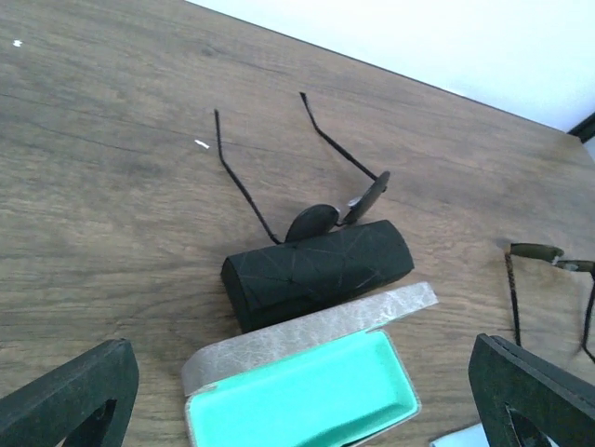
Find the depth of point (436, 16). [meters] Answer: 0.53 m
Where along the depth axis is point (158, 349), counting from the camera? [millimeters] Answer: 238 mm
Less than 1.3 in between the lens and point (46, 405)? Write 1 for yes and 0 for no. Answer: 0
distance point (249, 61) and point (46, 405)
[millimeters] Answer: 444 mm
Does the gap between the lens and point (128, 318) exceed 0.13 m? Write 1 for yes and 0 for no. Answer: 1
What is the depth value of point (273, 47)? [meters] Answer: 0.48 m
